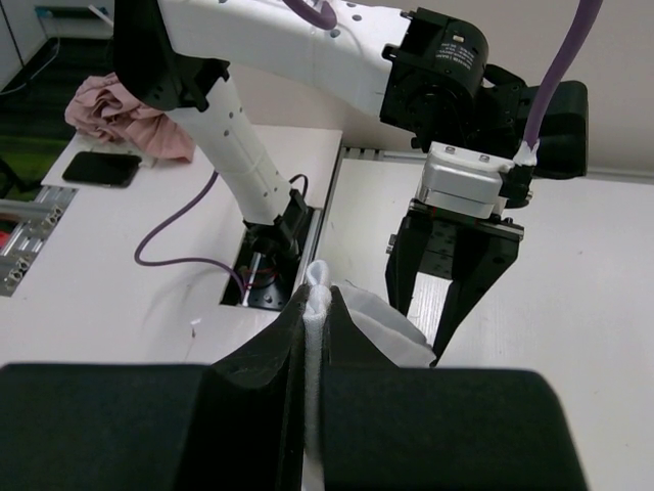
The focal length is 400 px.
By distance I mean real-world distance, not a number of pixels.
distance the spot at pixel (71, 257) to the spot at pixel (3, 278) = 113 mm.
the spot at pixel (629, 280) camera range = 605 mm.
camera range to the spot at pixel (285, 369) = 73 mm.
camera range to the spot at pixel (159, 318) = 642 mm.
